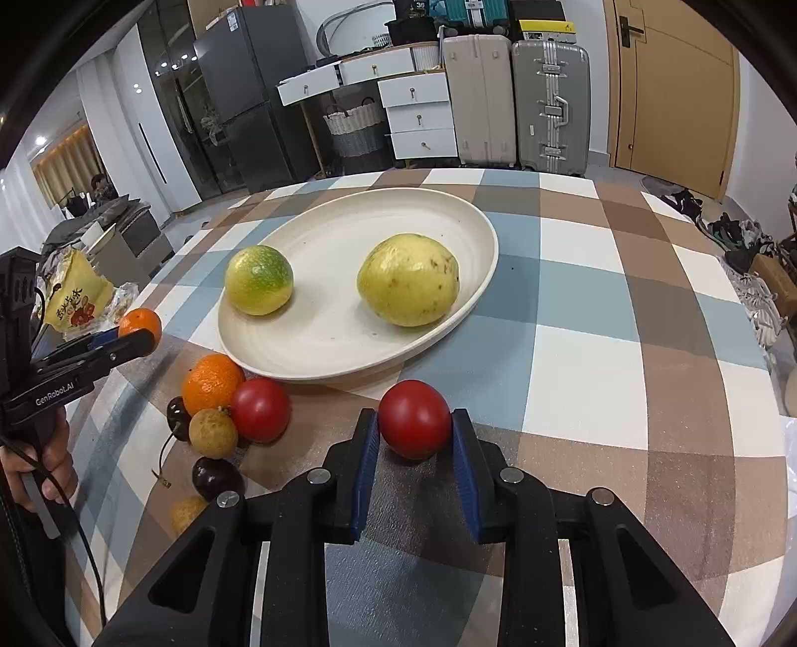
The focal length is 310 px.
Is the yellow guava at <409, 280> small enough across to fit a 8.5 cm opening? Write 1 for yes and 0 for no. 1
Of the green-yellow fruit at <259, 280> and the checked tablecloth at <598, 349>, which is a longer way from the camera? The green-yellow fruit
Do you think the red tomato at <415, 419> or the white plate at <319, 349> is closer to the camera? The red tomato
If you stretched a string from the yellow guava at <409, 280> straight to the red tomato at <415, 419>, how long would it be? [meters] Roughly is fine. About 0.08 m
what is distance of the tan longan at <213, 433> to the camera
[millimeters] About 125 mm
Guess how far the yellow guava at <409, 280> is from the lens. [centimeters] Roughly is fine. About 16 cm
